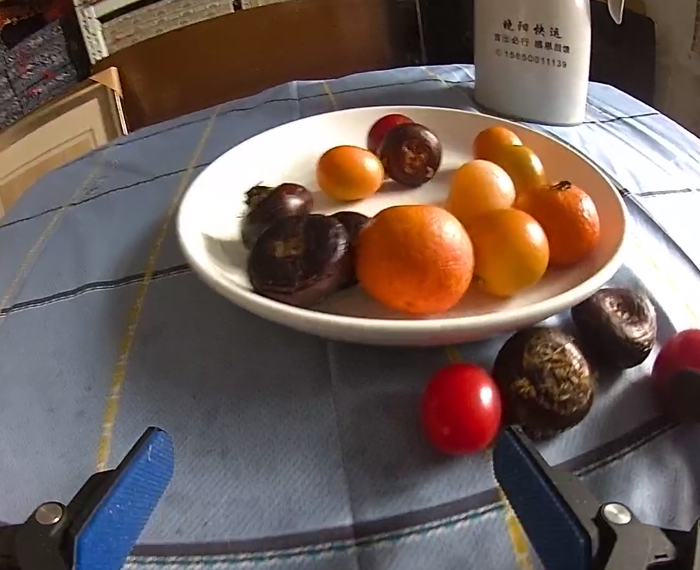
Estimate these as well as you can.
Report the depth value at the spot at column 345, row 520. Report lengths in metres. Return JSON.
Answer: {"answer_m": 0.114}
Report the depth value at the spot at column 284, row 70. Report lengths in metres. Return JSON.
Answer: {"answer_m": 0.996}
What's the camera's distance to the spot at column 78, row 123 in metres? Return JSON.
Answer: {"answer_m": 0.864}
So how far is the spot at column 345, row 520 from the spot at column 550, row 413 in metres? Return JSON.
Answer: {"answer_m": 0.080}
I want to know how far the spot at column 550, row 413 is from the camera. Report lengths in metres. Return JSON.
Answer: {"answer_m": 0.119}
